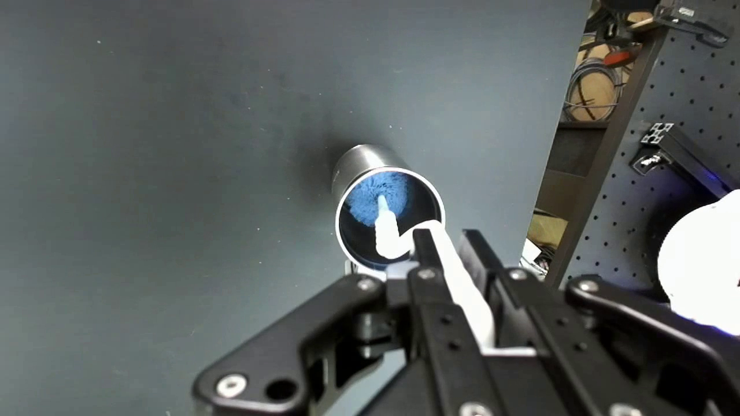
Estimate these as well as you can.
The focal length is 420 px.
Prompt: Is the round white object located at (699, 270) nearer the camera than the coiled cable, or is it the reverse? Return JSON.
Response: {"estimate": "round white object"}

